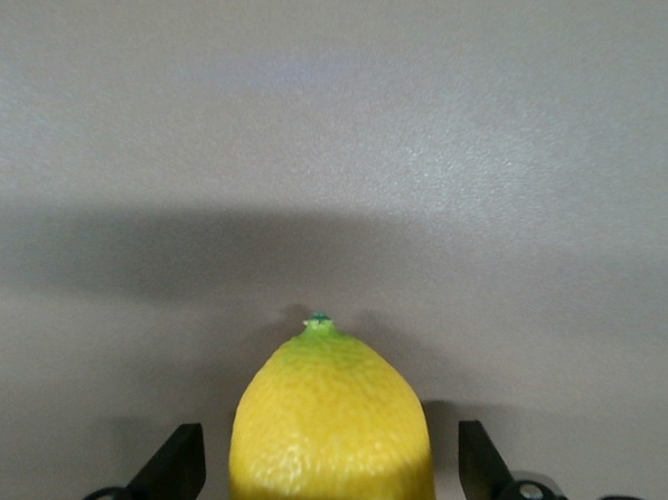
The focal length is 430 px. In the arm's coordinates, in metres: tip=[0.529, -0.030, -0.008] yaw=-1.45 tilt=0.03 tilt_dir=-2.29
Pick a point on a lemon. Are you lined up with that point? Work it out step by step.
Lemon: pixel (332, 436)
Going straight down, the gripper lands at: (332, 427)
Offset right in the picture ≈ 0.003 m
Offset up in the picture ≈ 0.026 m (as if seen from straight overhead; perspective puts the point's pixel below the landing spot)
Picture right, in the arm's axes = (cos(yaw), sin(yaw)) = (cos(-1.45), sin(-1.45)) = (0.121, -0.993)
Picture up, in the arm's axes = (-sin(yaw), cos(yaw)) = (0.993, 0.121)
Move = offset right · picture right + offset up · picture up = 0.003 · (0.121, -0.993) + 0.026 · (0.993, 0.121) = (0.026, 0.000) m
Target = tip + move = (0.529, -0.030) + (0.026, 0.000) = (0.555, -0.030) m
Distance to move = √(0.026² + 0.000²) = 0.026 m
Lined up (within 0.02 m)? 0.026 ≥ 0.02, so no
